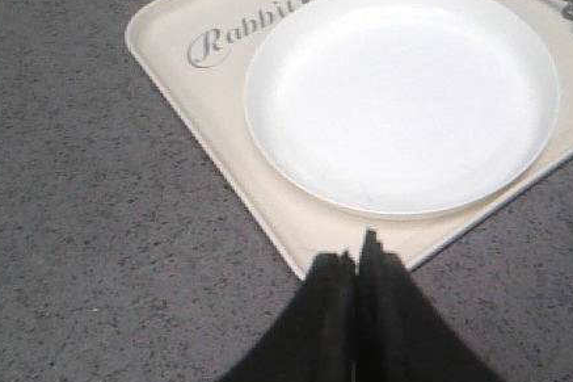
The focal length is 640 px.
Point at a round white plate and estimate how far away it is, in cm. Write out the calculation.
Position in the image: (404, 96)
Endpoints: (245, 99), (557, 99)
Size in pixels = 557 − 245 = 312 px
Real size ≈ 18.2 cm
Distance = focal length × real size / size in pixels = 640 × 18.2 / 312 = 37.3 cm
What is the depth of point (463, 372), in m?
0.08
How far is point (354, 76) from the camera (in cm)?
40.6
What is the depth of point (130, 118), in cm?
40.3
